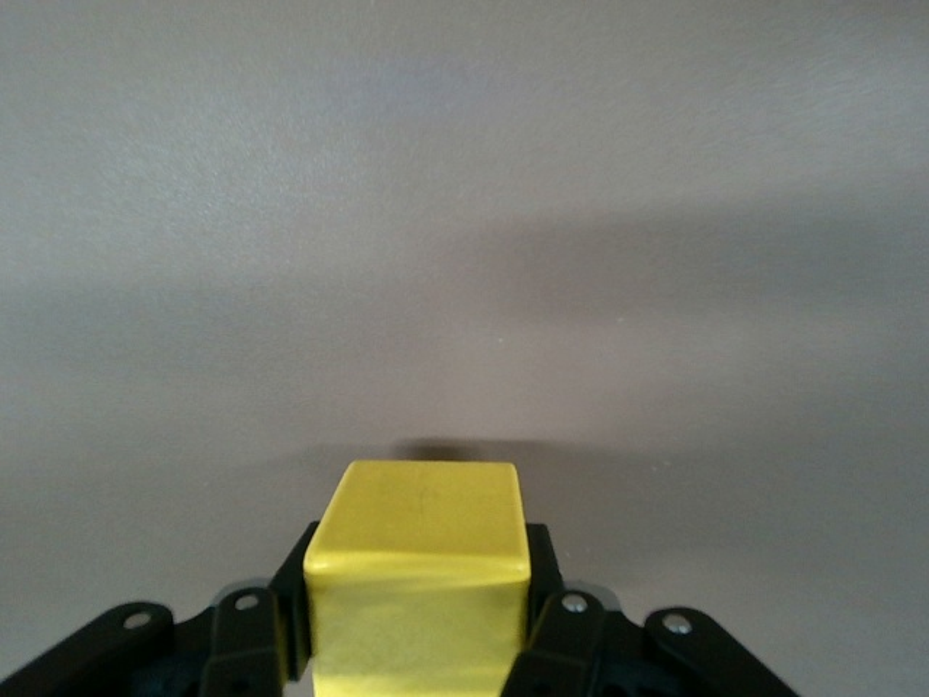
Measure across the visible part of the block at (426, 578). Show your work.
Physical size ≈ 4.8 cm
Edge pixels: (305, 578), (530, 578)
Size in pixels = 530 - 305 = 225 px
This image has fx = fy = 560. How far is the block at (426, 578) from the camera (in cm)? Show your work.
Distance = focal length * physical size / size in pixels = 560 * 4.8 / 225 = 11.9 cm
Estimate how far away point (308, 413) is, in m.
0.187
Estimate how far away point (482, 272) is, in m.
0.171
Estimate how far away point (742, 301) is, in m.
0.167
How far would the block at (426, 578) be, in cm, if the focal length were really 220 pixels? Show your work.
Distance = focal length * physical size / size in pixels = 220 * 4.8 / 225 = 4.7 cm
